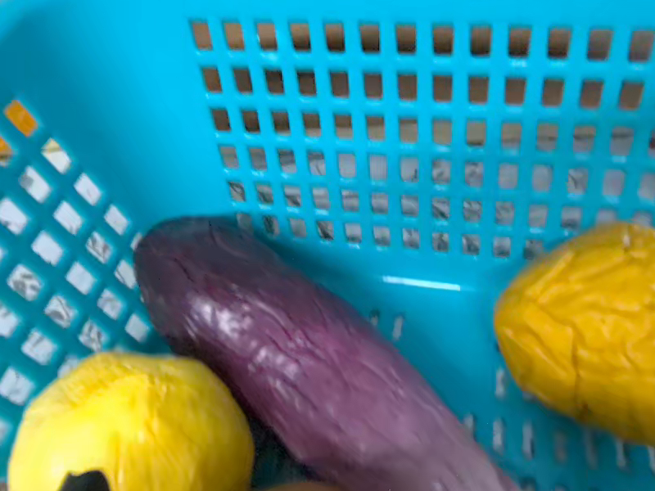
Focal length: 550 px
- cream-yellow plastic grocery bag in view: no
